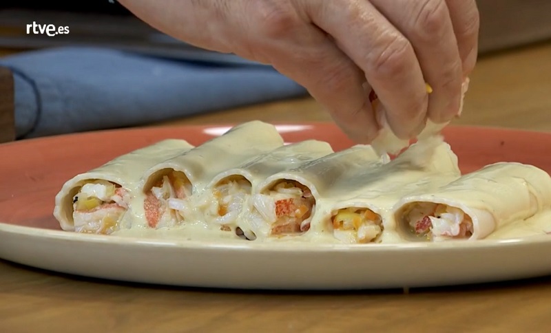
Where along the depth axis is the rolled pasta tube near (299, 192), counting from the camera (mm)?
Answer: The depth is 579 millimetres.
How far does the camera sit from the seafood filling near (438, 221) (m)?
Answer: It's about 0.535 metres away.
